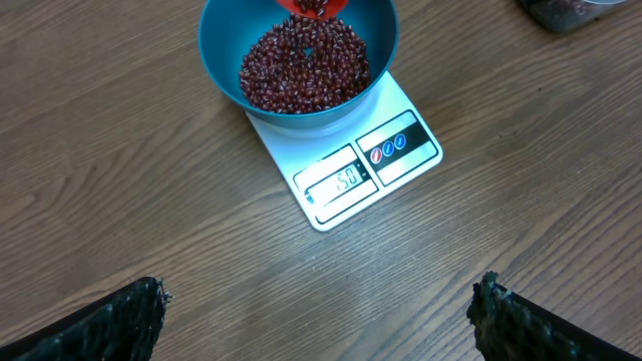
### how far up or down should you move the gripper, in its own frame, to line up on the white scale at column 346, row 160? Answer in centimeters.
down 5.2

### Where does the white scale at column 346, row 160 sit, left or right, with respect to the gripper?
right

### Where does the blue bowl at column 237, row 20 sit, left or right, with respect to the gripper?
left

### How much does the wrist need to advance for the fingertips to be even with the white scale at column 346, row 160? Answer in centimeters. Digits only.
23.0

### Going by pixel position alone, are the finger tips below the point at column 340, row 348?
no

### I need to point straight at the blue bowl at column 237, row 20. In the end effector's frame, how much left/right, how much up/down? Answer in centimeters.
left 8.2; up 7.4

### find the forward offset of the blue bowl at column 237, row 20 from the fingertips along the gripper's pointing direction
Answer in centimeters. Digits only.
27.8

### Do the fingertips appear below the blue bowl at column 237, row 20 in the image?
yes

